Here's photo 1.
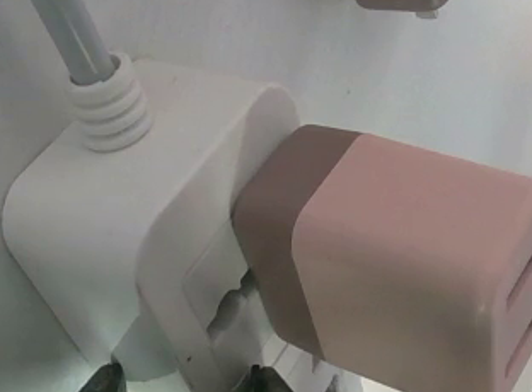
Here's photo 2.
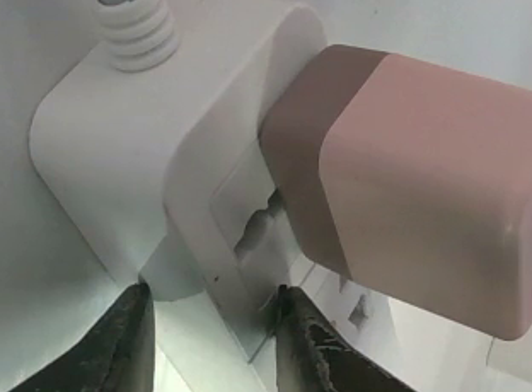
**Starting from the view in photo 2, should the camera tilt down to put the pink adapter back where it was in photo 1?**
no

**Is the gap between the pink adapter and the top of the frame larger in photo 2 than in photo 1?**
no

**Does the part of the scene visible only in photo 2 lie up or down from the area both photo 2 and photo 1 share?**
down

